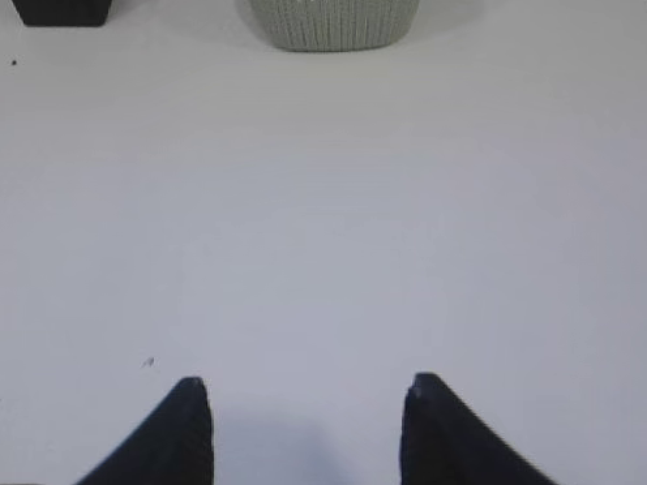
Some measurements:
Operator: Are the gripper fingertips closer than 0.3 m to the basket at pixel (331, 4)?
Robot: no
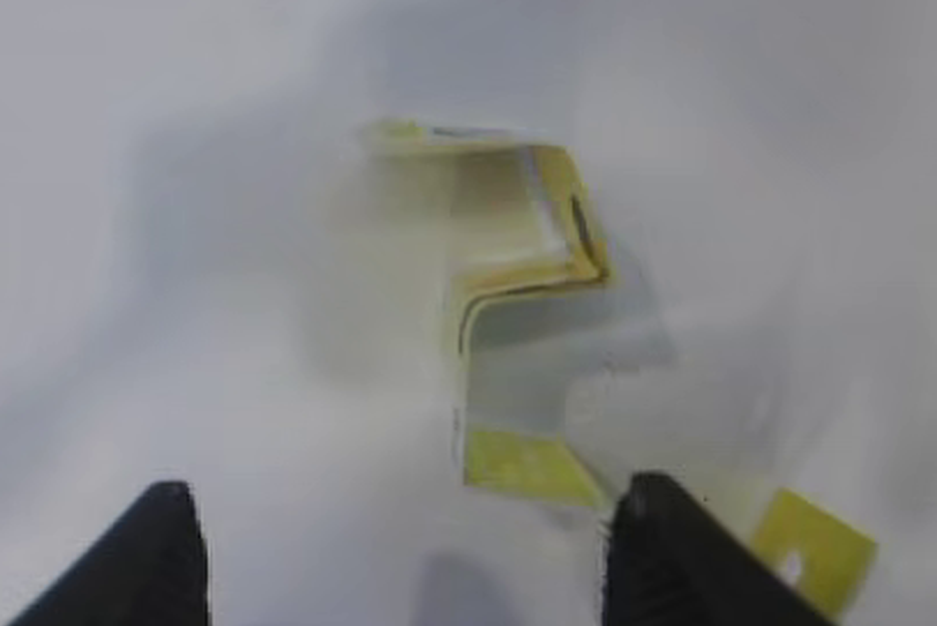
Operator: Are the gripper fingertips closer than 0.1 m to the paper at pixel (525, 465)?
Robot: yes
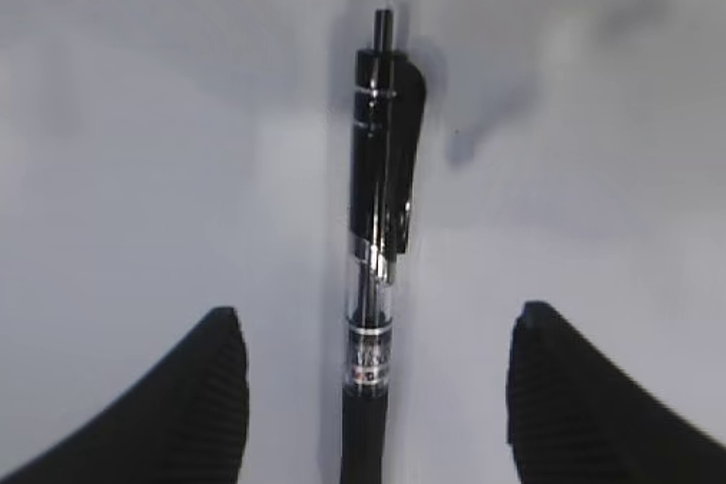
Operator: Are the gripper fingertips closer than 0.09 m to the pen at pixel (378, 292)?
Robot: yes
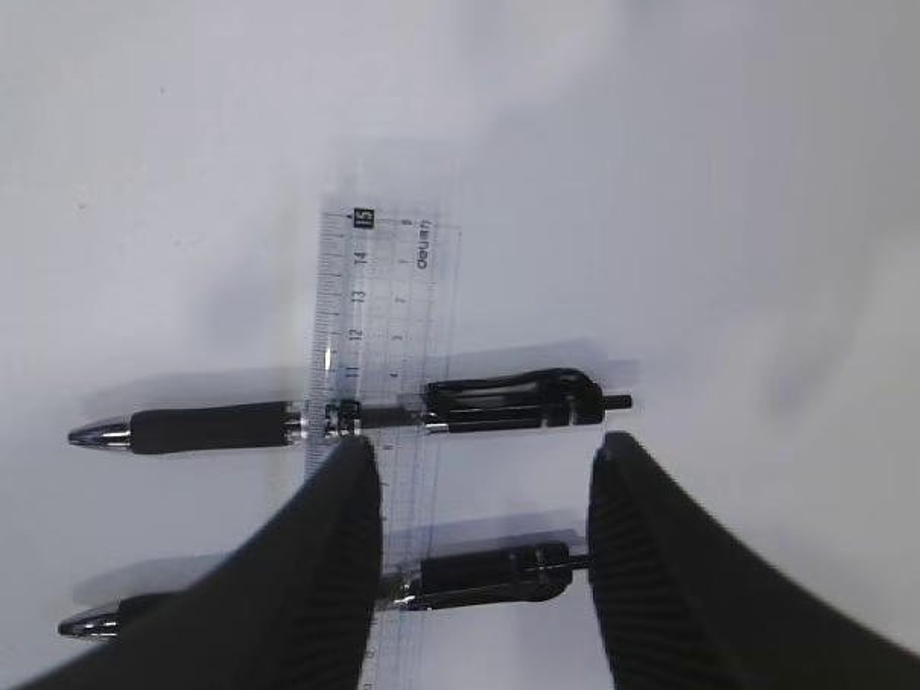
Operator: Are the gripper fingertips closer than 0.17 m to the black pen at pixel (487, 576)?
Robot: yes
